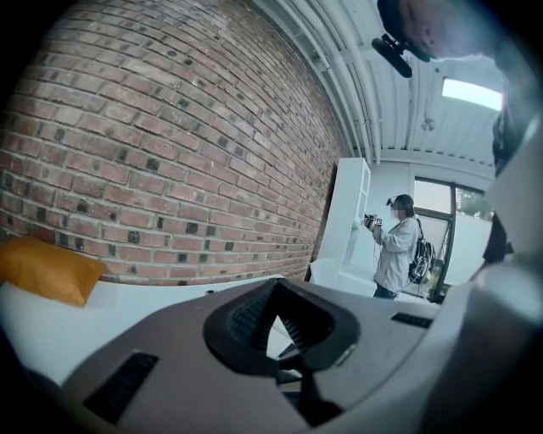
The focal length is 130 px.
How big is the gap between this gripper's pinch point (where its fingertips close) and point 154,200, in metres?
0.444

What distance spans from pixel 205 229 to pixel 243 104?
0.566 m

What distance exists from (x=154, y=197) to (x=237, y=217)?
1.088 ft

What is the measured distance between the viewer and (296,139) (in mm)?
757

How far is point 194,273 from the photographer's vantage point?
0.448 m

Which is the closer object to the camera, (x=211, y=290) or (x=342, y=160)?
(x=211, y=290)

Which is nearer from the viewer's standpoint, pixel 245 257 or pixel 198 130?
pixel 198 130

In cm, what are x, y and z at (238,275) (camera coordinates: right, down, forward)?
(-17.5, 31.0, 61.5)

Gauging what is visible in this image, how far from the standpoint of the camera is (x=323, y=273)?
789mm

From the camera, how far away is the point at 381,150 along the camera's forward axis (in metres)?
1.827

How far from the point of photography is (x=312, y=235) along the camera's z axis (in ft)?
3.792

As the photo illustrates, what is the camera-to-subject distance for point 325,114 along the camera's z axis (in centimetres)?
101.0

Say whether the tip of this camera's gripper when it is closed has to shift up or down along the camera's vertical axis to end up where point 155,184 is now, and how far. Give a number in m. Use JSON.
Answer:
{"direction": "up", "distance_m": 0.153}

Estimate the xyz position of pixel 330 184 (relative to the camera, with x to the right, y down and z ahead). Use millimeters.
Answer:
(620, -342, 1284)

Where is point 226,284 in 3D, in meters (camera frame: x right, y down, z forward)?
(-0.210, 0.315, 0.530)

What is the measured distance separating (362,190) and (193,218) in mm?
1357

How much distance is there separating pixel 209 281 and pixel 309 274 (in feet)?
3.618

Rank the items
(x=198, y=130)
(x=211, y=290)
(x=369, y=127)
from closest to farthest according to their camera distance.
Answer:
(x=198, y=130), (x=211, y=290), (x=369, y=127)

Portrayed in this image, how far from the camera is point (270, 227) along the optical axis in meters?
0.723

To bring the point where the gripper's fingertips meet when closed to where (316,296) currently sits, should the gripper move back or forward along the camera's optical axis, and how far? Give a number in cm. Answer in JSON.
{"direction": "back", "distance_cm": 3.6}

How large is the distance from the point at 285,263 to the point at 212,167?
0.777 meters

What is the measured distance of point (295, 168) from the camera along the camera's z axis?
80.1 centimetres

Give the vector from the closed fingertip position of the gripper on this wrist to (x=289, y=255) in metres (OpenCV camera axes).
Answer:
(0.120, 0.243, 0.820)

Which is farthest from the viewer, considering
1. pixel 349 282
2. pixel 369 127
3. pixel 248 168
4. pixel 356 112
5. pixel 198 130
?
pixel 369 127

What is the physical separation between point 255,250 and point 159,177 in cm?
53.9

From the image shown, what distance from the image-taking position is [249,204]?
591 millimetres

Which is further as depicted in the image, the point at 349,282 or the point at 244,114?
the point at 349,282
